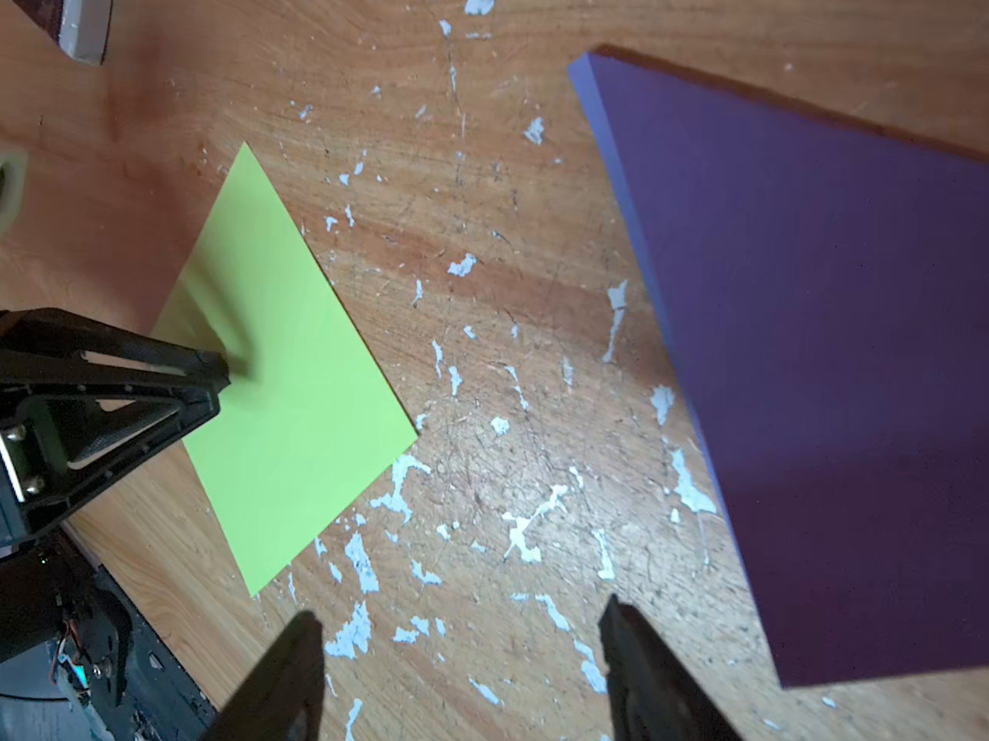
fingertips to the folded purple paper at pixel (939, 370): 4 in.
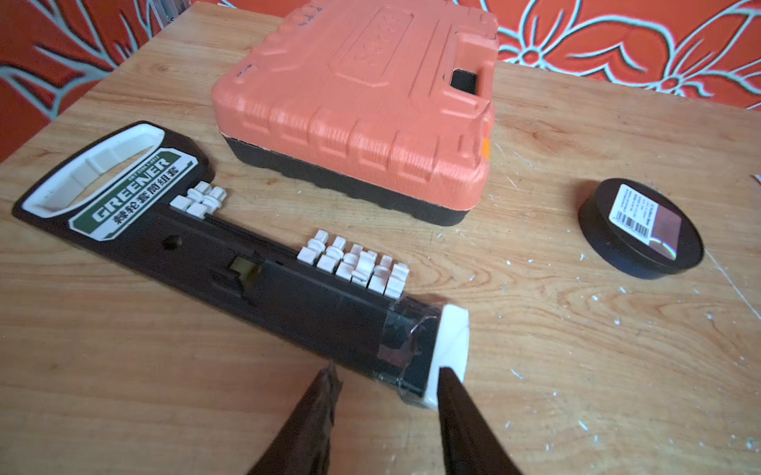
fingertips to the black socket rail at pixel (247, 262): 4 in.
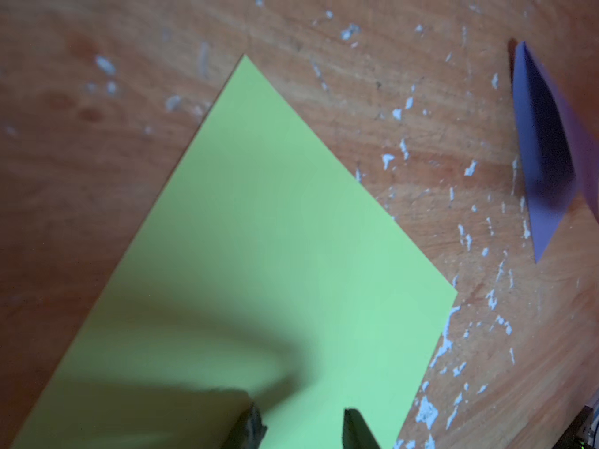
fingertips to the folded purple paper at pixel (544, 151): 9 in.
